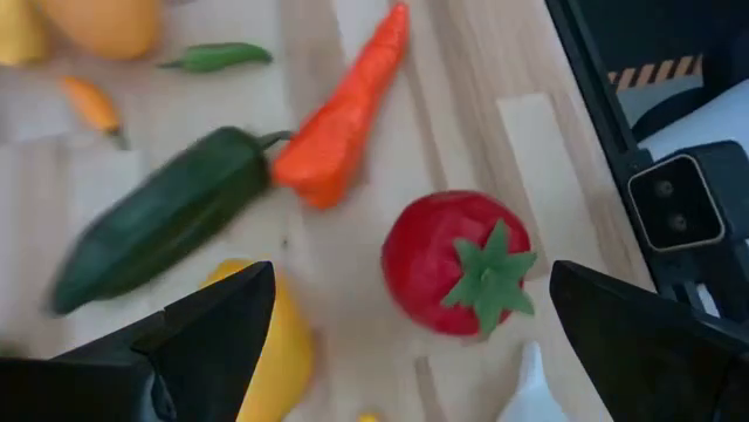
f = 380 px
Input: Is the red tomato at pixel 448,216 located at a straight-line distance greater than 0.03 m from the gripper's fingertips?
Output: Yes.
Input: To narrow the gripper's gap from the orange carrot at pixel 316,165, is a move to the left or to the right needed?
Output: Left.
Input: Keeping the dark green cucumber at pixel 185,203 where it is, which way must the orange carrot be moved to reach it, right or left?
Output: Left.
